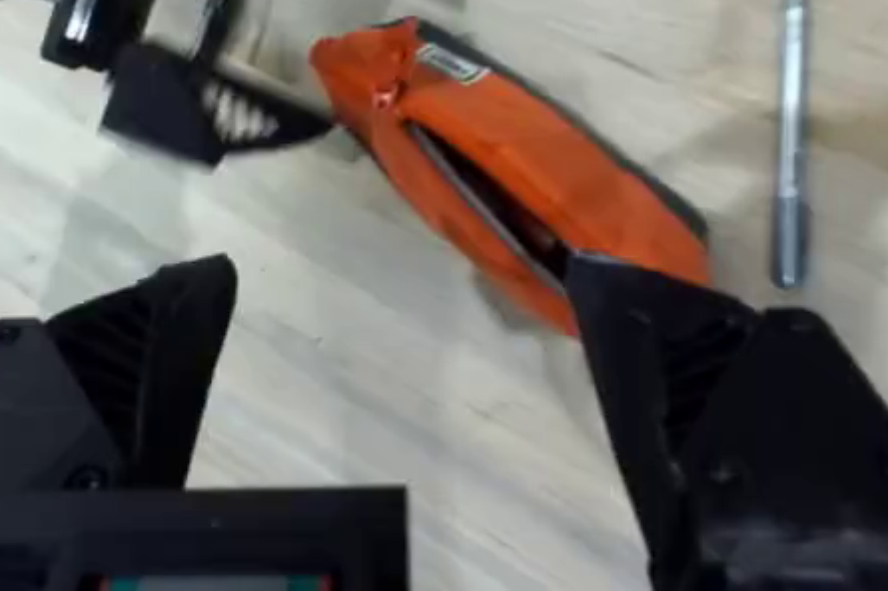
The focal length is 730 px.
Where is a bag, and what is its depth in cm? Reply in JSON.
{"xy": [517, 172], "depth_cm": 30.6}
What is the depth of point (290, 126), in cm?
33.4
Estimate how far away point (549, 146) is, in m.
0.324
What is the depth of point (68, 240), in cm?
52.9
